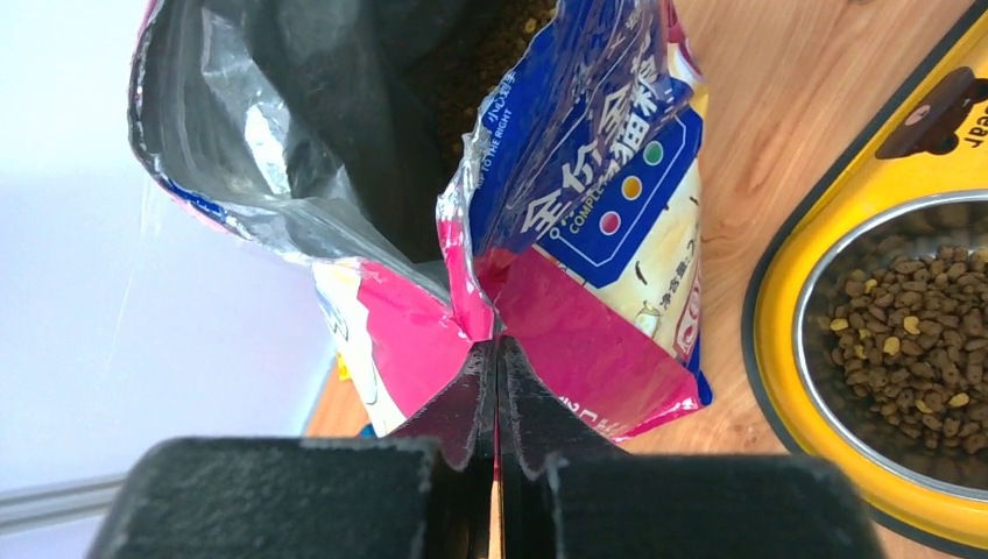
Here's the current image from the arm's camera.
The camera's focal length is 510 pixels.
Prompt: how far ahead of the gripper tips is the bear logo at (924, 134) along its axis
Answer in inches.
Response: Close to 5.2 inches.

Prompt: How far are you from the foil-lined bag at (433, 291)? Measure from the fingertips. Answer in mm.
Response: Around 29 millimetres to the foil-lined bag at (433, 291).

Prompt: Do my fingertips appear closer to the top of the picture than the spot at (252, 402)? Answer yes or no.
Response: Yes.

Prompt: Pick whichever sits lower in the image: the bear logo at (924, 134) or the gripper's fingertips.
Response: The gripper's fingertips are lower in the image.

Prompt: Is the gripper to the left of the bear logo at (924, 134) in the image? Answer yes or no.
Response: Yes.

